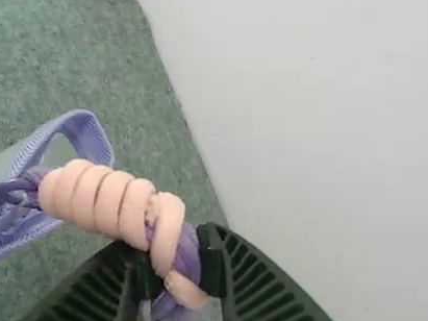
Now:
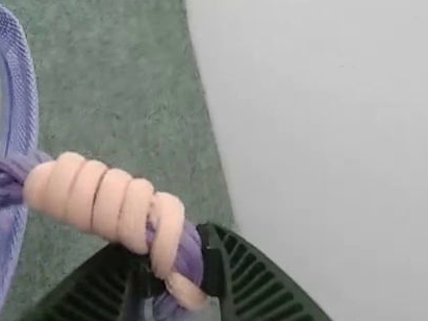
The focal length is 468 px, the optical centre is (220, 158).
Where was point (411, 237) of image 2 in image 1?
[398, 214]
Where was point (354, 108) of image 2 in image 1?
[324, 99]
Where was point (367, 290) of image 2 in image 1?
[364, 273]
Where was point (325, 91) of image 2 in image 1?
[294, 86]
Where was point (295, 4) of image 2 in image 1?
[252, 8]
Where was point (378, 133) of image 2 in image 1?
[350, 120]
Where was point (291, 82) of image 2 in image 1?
[260, 83]
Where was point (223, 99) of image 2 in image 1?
[199, 109]
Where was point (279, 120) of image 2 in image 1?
[255, 121]
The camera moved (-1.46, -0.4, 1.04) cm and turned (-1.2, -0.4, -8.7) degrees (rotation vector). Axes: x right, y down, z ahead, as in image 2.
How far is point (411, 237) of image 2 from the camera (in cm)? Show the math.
Same point in image 1: (398, 214)
Lens distortion: small
Corrected for the turn = (398, 214) rotated by (1.2, 0.4, 8.7) degrees = (391, 231)
Parallax in x = 391 - 411 = -20 px
Pixels from centre = 391 - 220 = 171 px
Depth = (focal length · move right - pixels from centre · move ahead) / parallax = (468 · (-1.46) - 171 · 1.04) / (-20) = (-683.28 - 177.84) / (-20) = -861.12 / (-20) = 43.1 cm
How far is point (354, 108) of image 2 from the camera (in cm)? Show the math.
Same point in image 1: (324, 99)
Lens distortion: small
Corrected for the turn = (324, 99) rotated by (1.2, 0.4, 8.7) degrees = (336, 106)
Parallax in x = 336 - 354 = -18 px
Pixels from centre = 336 - 220 = 116 px
Depth = (focal length · move right - pixels from centre · move ahead) / parallax = (468 · (-1.46) - 116 · 1.04) / (-18) = (-683.28 - 120.64) / (-18) = -803.92 / (-18) = 44.7 cm
